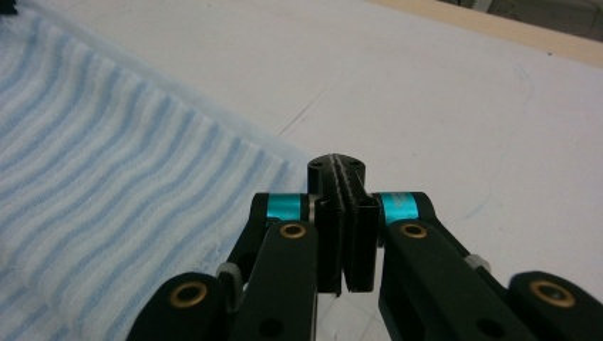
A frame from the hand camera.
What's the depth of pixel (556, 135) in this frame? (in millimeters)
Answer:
It's 206 mm away.
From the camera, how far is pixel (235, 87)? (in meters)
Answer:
0.254 m.
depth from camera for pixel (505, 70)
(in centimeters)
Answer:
Its depth is about 24.6 cm.
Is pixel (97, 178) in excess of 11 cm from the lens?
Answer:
Yes
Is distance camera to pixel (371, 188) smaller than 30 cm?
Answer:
Yes
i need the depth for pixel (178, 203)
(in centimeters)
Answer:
I'd estimate 19.1 cm.
